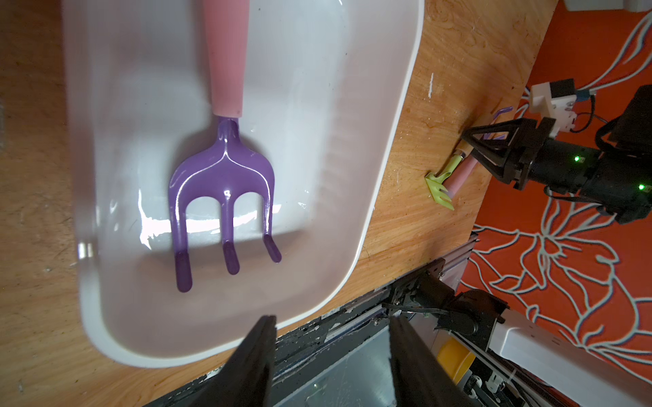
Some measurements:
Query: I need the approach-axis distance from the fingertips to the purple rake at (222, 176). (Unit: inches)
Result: Roughly 3.3 inches.
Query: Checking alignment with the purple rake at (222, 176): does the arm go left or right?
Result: Left.
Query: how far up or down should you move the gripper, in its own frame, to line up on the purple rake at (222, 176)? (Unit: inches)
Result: 1.2 inches up.
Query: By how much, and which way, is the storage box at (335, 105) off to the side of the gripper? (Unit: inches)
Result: 0.2 inches right.
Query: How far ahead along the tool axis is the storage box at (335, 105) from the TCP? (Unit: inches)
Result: Roughly 5.9 inches.
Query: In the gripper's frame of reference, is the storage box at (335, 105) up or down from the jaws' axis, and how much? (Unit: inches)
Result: 2.5 inches up.
